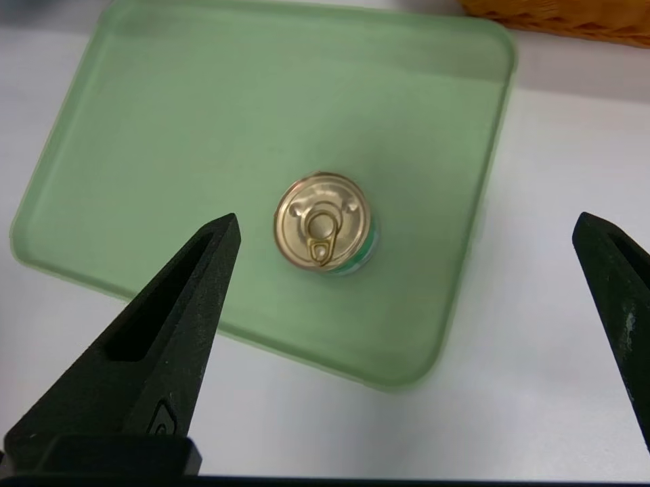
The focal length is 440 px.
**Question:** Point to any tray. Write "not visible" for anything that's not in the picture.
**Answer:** (134, 136)

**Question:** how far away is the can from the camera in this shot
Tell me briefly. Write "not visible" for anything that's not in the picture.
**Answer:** The range from the camera to the can is 0.286 metres.

